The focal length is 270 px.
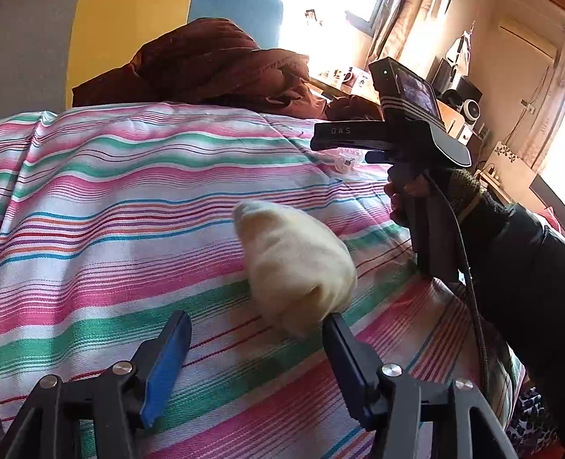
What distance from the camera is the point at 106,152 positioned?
0.189m

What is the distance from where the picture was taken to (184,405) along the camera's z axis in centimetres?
8.5

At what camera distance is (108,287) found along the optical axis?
0.109 meters

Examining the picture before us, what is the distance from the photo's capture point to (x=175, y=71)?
339mm

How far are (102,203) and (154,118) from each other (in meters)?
0.176

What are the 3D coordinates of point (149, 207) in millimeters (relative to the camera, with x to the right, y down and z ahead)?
(-88, -16, 162)

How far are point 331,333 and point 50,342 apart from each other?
12.3cm

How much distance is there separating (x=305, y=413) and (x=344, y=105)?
0.655 m

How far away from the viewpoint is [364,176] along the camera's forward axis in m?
0.353

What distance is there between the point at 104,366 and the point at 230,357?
5.7cm

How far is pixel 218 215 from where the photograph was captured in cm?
18.4

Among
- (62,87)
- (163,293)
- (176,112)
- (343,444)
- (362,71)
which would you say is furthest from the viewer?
(362,71)

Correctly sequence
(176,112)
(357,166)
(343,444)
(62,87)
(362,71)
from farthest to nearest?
(362,71) > (62,87) > (357,166) > (176,112) > (343,444)

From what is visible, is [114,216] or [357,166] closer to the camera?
[114,216]

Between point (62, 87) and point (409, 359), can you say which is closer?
point (409, 359)

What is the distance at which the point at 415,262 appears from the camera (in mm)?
231

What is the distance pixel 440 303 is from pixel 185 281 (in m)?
0.205

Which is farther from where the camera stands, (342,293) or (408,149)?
(408,149)

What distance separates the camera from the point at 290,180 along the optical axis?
10.56 inches

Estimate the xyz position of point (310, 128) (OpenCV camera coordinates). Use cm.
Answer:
(5.0, -17.0, 42.9)

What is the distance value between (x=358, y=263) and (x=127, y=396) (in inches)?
6.97

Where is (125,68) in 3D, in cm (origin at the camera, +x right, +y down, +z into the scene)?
(-24.5, -26.9, 32.2)

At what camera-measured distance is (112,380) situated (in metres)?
0.058
